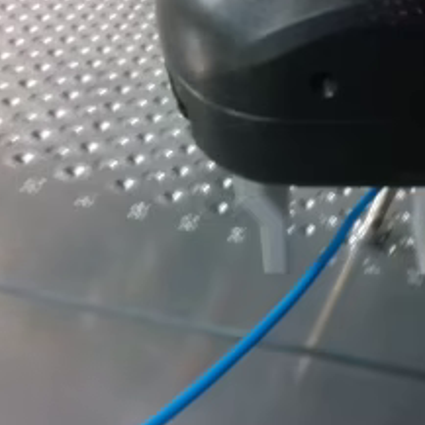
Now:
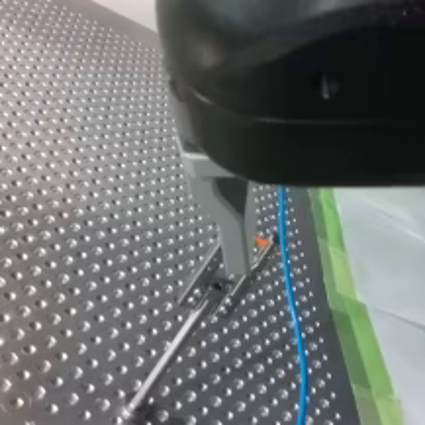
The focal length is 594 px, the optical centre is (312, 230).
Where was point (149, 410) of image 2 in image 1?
[389, 233]
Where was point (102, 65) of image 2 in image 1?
out of view
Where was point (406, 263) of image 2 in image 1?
out of view
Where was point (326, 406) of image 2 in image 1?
out of view
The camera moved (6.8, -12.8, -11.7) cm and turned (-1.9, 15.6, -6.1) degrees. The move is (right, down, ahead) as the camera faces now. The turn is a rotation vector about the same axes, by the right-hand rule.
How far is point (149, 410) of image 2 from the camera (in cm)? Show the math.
Match in image 1: (389, 233)
Lens distortion: small
Without the rotation = (389, 233) rotated by (1.9, -15.6, 6.1) degrees = (227, 213)
Disparity in y = 213 − 410 = -197 px
Pixels from centre = 213 − 230 = -17 px
Depth = (focal length × move down − pixels from centre × move ahead) ÷ disparity = (594 × (-12.8) − (-17) × (-11.7)) ÷ (-197) = (-7603.2 − 198.9) ÷ (-197) = -7802.1 ÷ (-197) = 39.6 cm
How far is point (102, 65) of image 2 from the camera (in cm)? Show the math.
Match in image 1: out of view, so can't triangulate
Depth ≈ 71.6 cm
